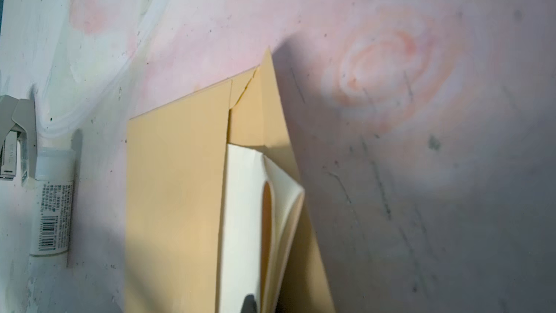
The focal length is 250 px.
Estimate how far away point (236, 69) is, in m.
0.118
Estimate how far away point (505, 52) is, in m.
0.064
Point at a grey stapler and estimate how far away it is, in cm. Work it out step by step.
Pixel: (10, 125)
Endpoints: (3, 179), (12, 96)
Size in the image = √((12 − 3)² + (179 − 96)²) = 83 px
True size ≈ 9.6 cm
Depth = focal length × true size / size in the image = 250 × 9.6 / 83 = 28.9 cm
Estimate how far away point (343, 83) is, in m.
0.088
